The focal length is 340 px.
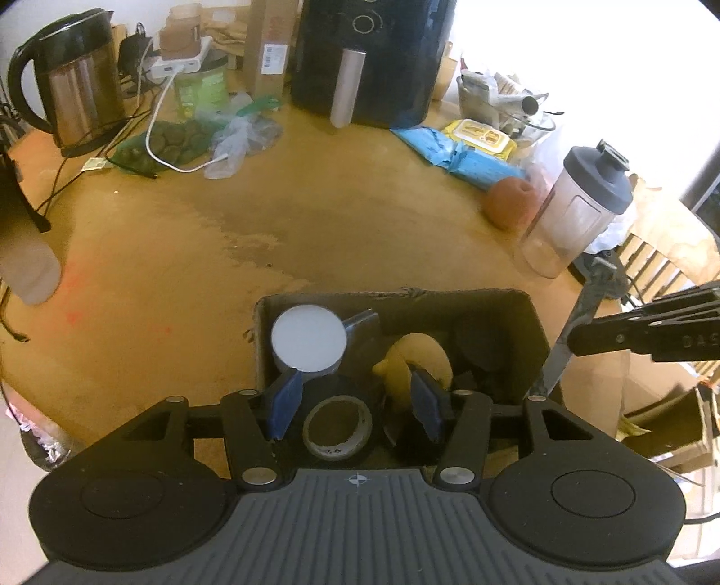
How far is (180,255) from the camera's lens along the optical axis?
0.33m

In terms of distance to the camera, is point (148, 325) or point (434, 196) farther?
point (434, 196)

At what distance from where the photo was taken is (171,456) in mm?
61

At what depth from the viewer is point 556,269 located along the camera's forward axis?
1.201ft

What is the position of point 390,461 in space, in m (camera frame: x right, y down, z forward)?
(0.026, 0.130, 0.248)

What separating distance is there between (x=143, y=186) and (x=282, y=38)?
1.097ft

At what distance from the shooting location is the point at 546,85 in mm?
569

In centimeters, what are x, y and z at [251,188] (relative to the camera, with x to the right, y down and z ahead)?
(-13.5, -14.3, 39.6)

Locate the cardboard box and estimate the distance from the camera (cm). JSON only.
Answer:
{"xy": [517, 315], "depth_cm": 28.5}

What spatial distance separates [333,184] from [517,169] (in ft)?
0.99

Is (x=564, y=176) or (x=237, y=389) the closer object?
(x=237, y=389)

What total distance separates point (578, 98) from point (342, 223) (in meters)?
0.67

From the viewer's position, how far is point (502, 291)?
277mm

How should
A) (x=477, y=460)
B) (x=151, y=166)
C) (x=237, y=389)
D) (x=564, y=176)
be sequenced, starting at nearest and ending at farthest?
(x=477, y=460) < (x=237, y=389) < (x=564, y=176) < (x=151, y=166)

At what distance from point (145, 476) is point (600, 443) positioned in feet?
0.34

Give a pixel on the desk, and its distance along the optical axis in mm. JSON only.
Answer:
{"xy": [360, 216], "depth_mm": 400}

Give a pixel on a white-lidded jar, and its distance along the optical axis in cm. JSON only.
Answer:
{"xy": [308, 338], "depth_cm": 23.0}

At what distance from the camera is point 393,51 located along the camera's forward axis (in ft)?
1.33

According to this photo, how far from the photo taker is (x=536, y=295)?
0.38 metres

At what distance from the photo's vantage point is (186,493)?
0.05 meters
